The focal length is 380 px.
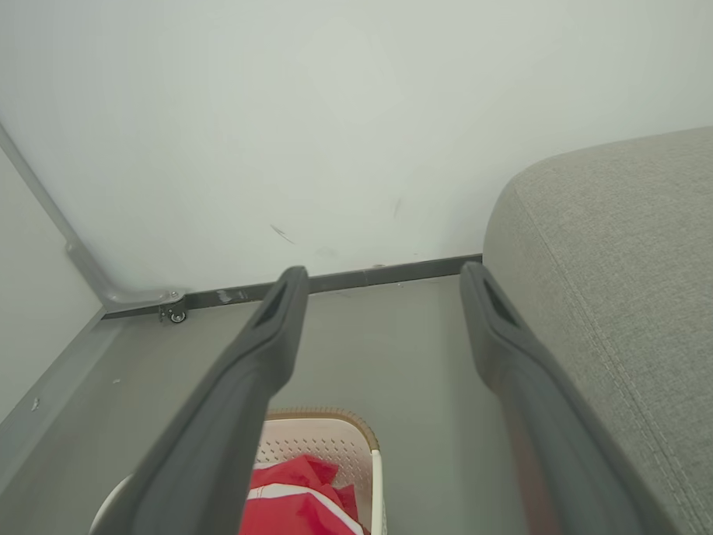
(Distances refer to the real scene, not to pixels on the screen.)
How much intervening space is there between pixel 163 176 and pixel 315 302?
412 mm

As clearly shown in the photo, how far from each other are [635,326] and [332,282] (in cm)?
70.3

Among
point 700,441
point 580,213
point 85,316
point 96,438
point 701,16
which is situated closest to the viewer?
point 700,441

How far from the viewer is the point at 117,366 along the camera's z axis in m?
0.87

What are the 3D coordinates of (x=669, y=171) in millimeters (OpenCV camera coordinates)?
(279, -86, 335)

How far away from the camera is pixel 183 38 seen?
2.064 feet

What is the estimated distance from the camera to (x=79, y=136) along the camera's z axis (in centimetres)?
74.8

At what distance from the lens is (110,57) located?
0.66m

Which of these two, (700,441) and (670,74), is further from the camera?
(670,74)

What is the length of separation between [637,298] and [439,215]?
0.55m

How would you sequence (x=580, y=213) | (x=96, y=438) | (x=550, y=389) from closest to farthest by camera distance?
(x=550, y=389)
(x=580, y=213)
(x=96, y=438)

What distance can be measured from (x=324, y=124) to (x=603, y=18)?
0.46 m

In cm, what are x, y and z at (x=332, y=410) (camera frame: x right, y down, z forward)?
(-2.9, 16.9, 45.9)

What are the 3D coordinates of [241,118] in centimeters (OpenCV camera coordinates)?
(-20.9, -26.9, 69.8)

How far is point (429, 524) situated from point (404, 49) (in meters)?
0.68

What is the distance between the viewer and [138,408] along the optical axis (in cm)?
75.6

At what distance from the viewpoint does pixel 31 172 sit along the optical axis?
2.621ft

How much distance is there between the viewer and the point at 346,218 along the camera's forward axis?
804 millimetres

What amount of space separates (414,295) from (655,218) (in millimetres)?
562

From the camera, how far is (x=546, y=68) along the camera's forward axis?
599 millimetres

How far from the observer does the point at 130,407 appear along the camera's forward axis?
76.5 cm

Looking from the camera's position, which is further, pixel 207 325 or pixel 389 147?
pixel 207 325
